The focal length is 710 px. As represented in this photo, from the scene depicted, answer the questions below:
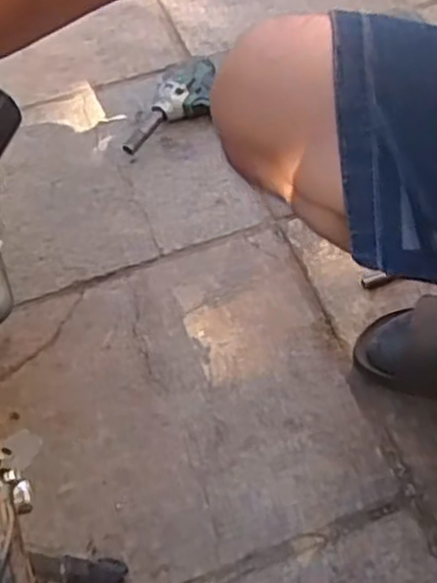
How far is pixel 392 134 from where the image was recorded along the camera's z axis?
0.482m

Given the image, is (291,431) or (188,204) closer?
(291,431)

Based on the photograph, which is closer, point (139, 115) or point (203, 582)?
point (203, 582)

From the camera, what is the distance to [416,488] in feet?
2.265

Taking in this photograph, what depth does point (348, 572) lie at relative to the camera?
65.1 centimetres

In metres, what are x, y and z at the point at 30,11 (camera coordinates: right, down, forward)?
(-0.066, -0.099, 0.257)

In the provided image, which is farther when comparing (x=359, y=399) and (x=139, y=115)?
(x=139, y=115)

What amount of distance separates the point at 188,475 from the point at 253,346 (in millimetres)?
170

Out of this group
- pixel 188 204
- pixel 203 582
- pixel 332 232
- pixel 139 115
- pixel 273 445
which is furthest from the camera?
pixel 139 115

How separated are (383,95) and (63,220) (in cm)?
62.6

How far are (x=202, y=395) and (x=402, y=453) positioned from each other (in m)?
0.226

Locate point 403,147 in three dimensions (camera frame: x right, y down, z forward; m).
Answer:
(0.128, -0.100, 0.483)

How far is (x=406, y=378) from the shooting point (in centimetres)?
74.0

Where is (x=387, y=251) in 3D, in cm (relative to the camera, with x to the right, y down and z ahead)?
(12.5, -3.0, 51.7)

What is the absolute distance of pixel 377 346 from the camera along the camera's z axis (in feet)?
2.476

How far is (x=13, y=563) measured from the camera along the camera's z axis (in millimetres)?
455

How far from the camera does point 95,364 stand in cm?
84.6

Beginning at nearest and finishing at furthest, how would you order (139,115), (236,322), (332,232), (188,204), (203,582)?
(332,232)
(203,582)
(236,322)
(188,204)
(139,115)

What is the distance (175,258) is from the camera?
3.043 ft

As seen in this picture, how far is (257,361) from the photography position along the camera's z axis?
80.8cm

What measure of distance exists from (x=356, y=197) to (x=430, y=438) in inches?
12.95

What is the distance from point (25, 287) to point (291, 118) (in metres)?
0.545

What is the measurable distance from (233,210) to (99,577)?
503mm
